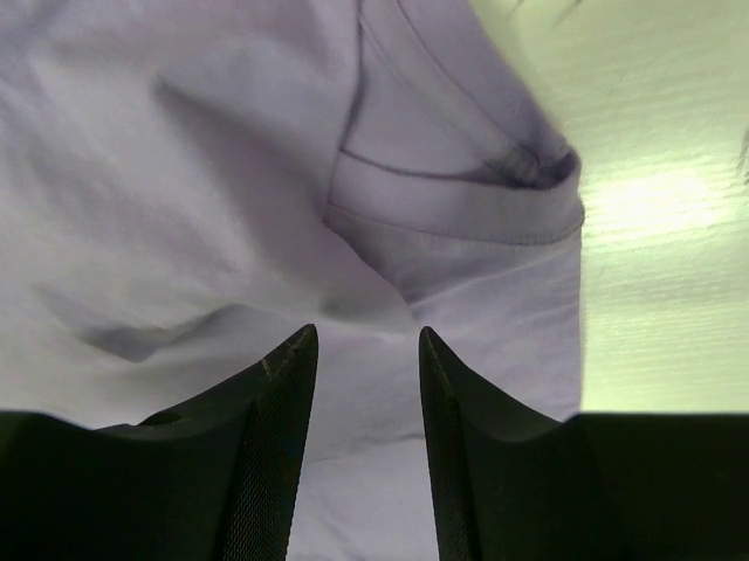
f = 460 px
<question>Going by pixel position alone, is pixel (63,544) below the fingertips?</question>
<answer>yes</answer>
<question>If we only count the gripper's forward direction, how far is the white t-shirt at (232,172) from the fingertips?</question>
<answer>3.6 centimeters</answer>
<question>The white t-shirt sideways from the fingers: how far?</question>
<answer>4.3 centimeters left</answer>
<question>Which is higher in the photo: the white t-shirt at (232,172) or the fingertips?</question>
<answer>the white t-shirt at (232,172)</answer>
